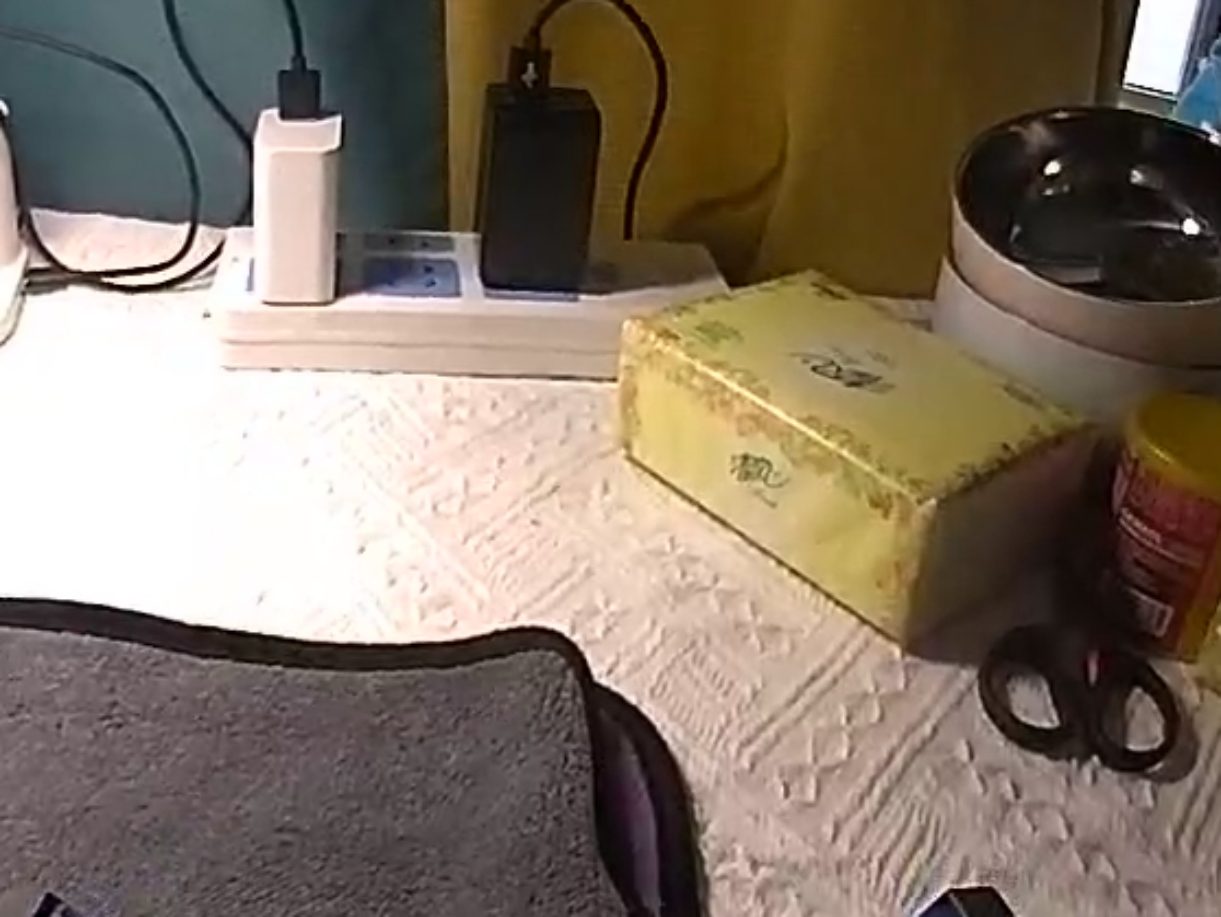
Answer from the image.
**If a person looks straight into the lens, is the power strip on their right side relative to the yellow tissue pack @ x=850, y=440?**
yes

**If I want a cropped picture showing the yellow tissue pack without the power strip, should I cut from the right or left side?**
left

